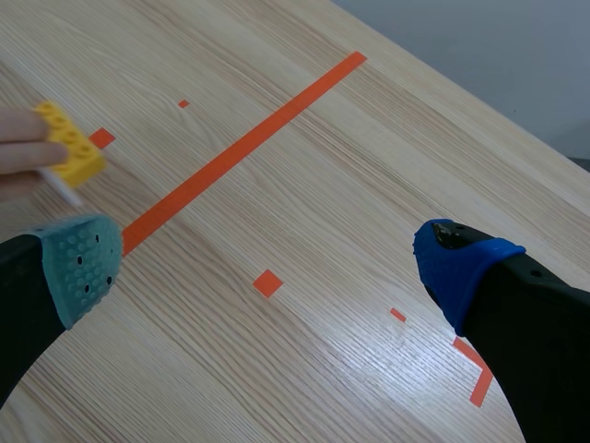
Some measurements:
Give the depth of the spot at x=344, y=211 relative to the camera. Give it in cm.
The spot at x=344, y=211 lies at roughly 36.8 cm from the camera.
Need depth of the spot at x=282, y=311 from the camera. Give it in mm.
The spot at x=282, y=311 lies at roughly 309 mm from the camera.
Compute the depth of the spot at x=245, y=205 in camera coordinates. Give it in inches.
The distance from the camera to the spot at x=245, y=205 is 13.7 in.
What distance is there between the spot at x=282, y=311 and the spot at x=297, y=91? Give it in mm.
The spot at x=297, y=91 lies at a distance from the spot at x=282, y=311 of about 263 mm.
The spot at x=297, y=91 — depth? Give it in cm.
Seen from the camera, the spot at x=297, y=91 lies at a depth of 43.3 cm.
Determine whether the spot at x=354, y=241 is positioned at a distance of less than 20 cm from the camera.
no
